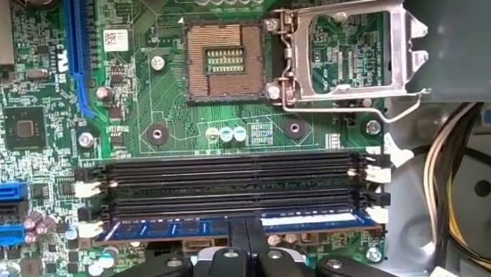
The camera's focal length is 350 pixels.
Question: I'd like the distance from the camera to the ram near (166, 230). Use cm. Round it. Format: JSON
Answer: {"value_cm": 17}

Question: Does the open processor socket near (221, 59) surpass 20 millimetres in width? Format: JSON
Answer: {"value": true}

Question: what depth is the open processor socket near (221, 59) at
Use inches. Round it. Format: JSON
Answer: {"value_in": 7}

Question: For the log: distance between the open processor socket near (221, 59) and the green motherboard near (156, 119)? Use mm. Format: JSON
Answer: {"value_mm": 47}

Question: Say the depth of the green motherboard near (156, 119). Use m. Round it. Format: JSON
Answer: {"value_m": 0.19}

